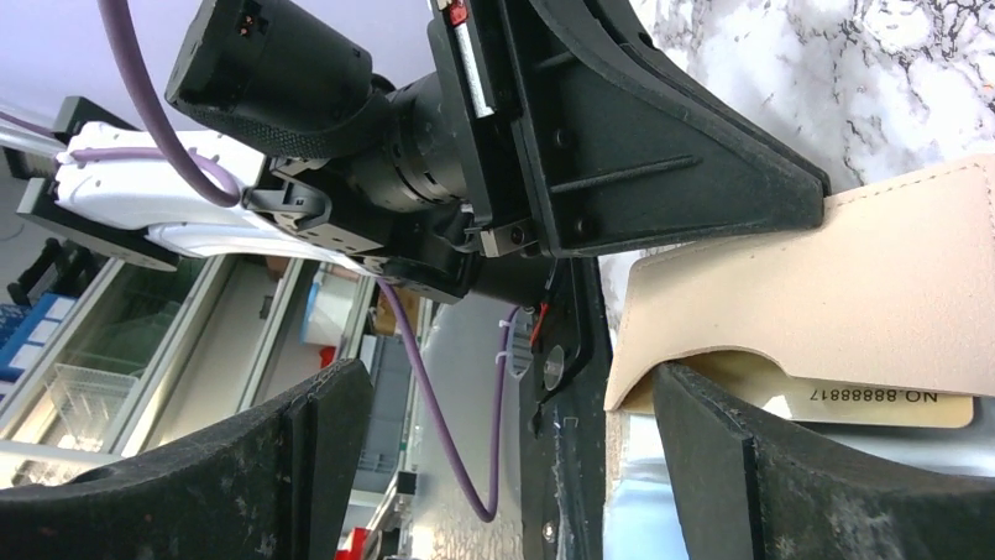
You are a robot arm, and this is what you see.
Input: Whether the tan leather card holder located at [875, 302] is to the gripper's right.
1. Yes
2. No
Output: 1
